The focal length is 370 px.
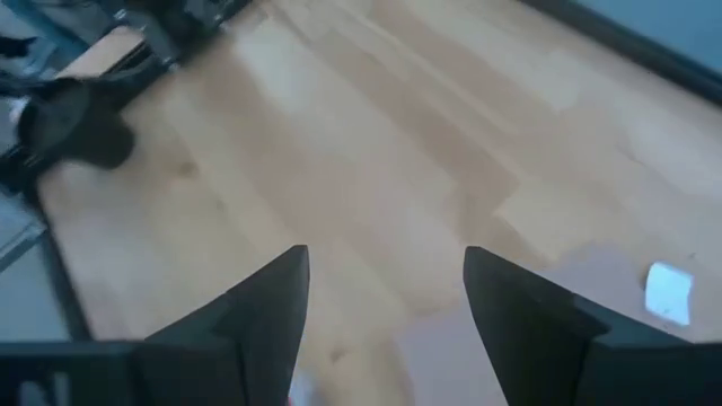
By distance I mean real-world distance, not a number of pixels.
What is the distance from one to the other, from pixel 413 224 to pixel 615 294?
0.201m

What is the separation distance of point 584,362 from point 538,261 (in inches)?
13.53

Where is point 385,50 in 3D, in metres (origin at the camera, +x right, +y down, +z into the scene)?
(0.035, -0.215, 0.514)

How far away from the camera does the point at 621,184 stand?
1.223 ft

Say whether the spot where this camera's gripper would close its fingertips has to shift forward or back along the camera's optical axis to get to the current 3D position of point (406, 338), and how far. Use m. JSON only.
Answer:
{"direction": "forward", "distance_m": 0.252}

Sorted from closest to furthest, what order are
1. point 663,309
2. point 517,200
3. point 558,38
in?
1. point 663,309
2. point 517,200
3. point 558,38

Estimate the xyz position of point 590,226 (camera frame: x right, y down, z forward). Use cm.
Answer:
(23.2, 2.4, 36.6)

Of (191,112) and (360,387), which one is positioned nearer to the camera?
(360,387)

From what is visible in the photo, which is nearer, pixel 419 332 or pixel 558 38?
pixel 419 332

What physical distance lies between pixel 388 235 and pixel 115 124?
443 millimetres

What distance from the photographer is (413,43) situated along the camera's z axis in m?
0.506

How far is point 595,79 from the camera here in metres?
0.420

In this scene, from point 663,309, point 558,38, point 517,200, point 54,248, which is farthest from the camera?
point 54,248

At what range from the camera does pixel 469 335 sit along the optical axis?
348 mm

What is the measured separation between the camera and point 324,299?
1.343 ft

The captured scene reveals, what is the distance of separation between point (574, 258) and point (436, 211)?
14.5 cm

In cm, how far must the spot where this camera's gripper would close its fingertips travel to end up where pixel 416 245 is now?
30.2

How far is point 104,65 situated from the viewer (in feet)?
2.128

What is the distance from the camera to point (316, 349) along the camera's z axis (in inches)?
15.44

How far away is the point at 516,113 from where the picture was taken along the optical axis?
16.96 inches

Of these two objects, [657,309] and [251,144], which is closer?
[657,309]

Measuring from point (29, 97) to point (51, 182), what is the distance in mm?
153

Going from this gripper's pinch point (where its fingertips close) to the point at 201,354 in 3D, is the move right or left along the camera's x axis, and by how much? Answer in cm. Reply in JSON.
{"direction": "left", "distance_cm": 3.0}

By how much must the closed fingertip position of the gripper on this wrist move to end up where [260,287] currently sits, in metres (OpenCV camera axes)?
(-0.031, -0.001, -0.035)

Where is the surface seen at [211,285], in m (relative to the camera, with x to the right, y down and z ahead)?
(-0.185, 0.104, 0.451)

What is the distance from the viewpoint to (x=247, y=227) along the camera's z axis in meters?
0.468

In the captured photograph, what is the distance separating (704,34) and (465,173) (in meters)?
0.304
